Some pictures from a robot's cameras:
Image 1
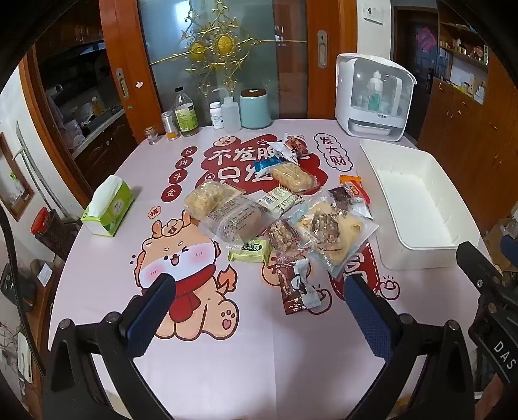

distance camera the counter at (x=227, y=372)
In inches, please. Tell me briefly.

Roughly 8.4 inches.

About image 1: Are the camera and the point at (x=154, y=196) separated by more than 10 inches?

Yes

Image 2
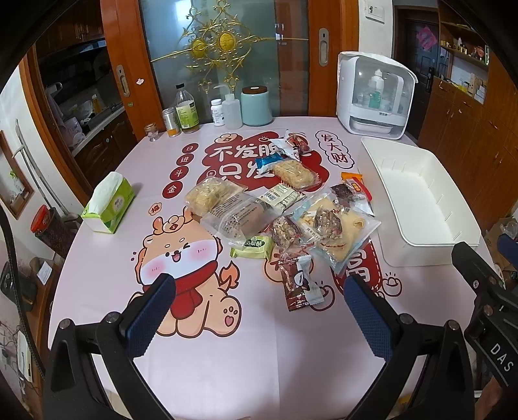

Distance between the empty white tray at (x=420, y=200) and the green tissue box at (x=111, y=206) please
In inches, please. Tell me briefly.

Straight line: 29.6 inches.

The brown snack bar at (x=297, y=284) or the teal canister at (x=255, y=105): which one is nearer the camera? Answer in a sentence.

The brown snack bar is nearer.

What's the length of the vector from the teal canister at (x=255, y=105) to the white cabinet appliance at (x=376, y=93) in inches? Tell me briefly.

roughly 16.5 inches

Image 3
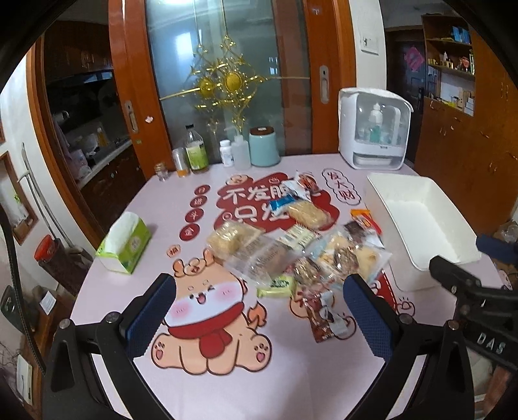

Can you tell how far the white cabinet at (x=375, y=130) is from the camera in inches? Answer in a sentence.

The depth is 22.4 inches.

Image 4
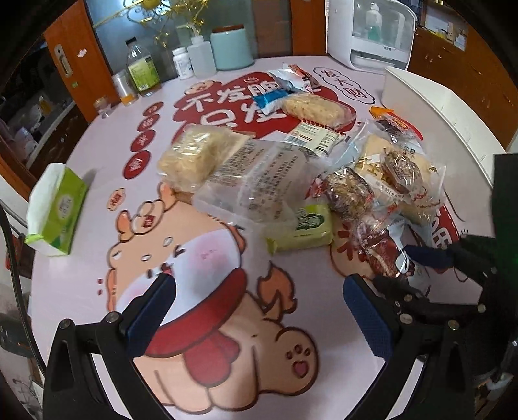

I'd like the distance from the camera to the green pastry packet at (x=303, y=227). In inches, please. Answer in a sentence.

It's 6.8 inches away.

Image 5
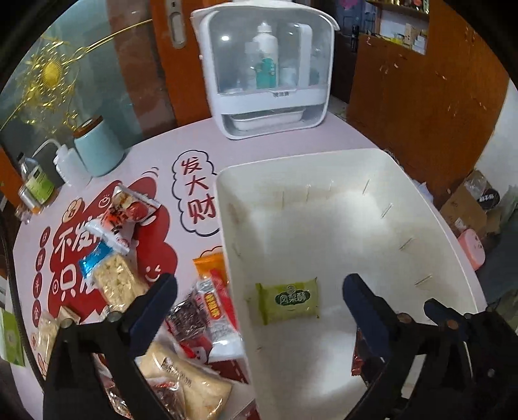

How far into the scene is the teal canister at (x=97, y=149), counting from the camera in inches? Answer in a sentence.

It's 12.7 inches away.

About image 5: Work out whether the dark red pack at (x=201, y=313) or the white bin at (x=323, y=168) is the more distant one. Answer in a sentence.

The white bin sits farther back.

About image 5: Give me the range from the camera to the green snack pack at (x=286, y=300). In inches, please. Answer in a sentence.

That's 7.9 inches.

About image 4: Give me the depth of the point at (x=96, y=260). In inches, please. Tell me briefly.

Depth: 7.6 inches.

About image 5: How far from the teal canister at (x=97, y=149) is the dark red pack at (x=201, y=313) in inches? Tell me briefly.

Around 16.7 inches, point to point.

